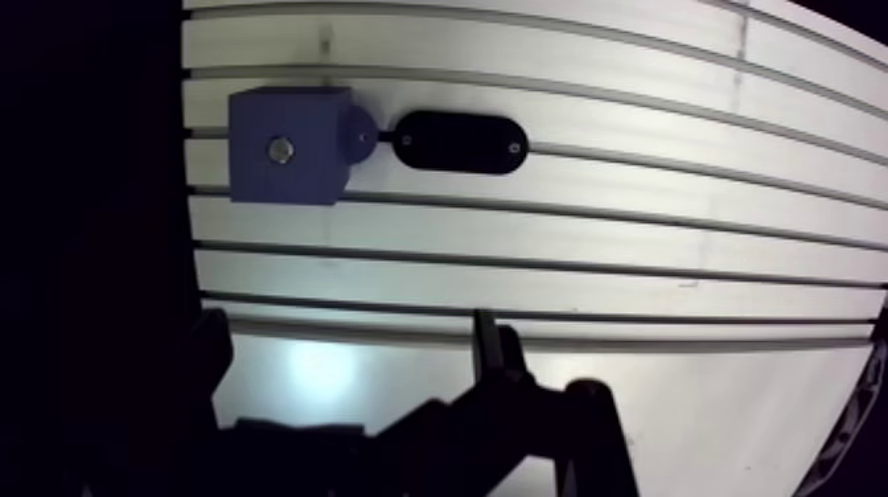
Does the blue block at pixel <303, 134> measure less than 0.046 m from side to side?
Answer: nope
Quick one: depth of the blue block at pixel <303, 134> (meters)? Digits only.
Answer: 0.312
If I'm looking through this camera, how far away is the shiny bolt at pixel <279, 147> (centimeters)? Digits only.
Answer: 31.5
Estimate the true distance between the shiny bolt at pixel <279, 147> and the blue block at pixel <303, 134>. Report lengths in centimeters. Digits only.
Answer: 1.8
